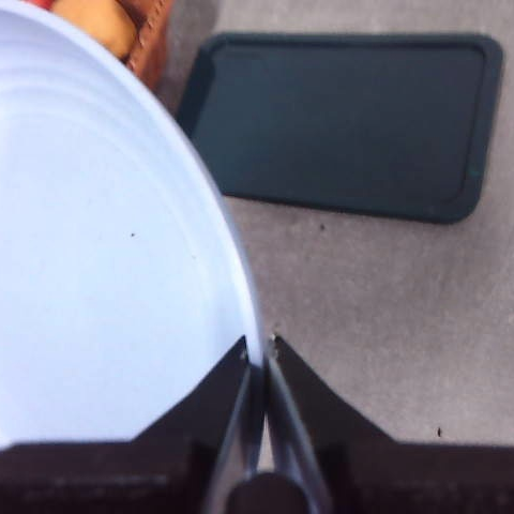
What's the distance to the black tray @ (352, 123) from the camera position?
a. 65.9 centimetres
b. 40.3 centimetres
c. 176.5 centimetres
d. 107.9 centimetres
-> b.
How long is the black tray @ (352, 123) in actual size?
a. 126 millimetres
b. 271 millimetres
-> b.
